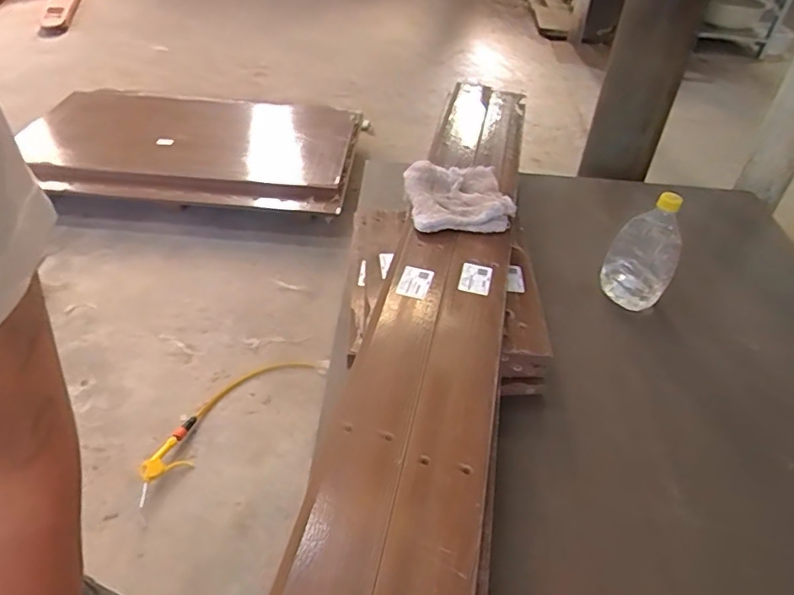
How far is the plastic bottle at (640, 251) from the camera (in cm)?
89.8
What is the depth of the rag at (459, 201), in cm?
89.2
